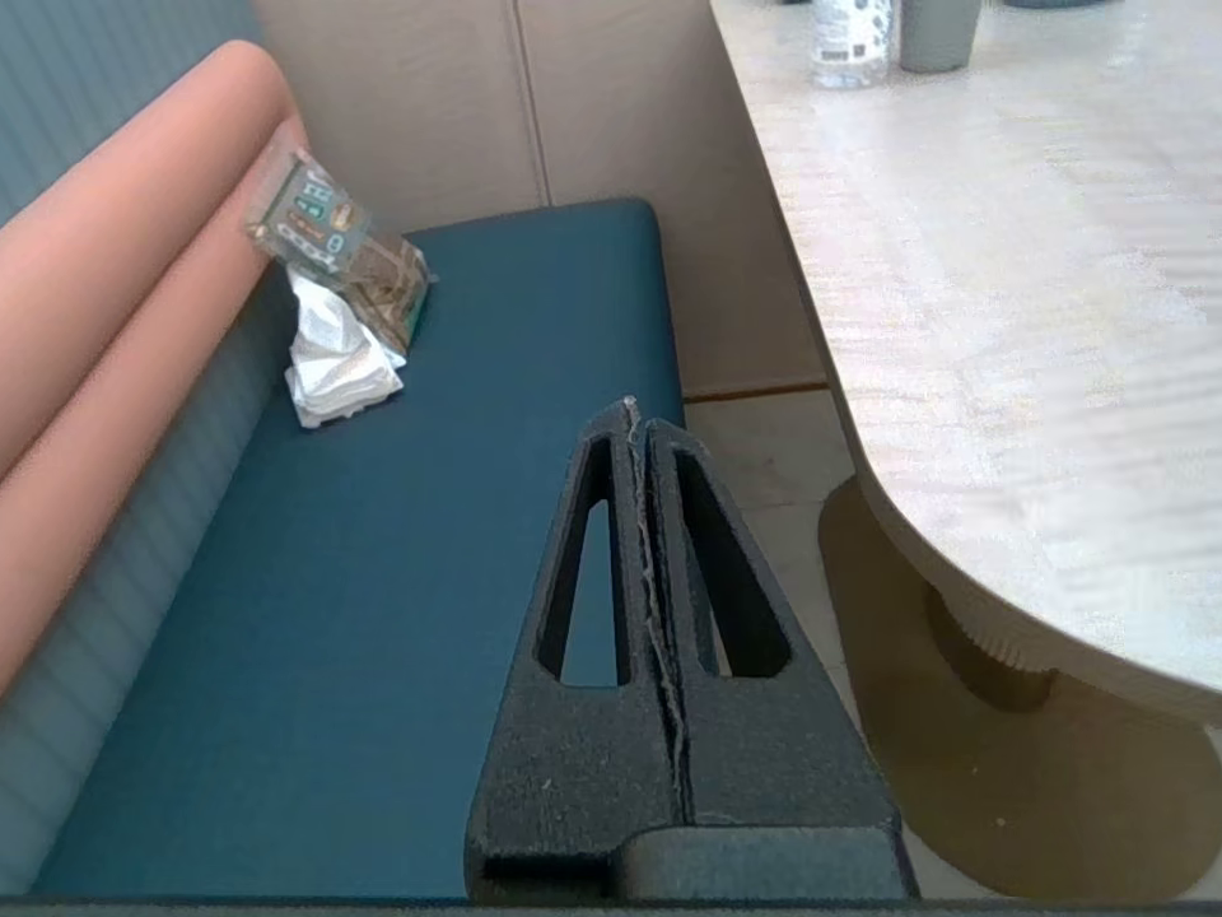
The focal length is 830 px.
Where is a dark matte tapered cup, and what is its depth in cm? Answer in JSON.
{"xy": [942, 55], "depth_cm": 72.7}
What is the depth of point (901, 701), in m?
1.059
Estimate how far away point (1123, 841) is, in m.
0.891
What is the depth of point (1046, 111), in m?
0.639
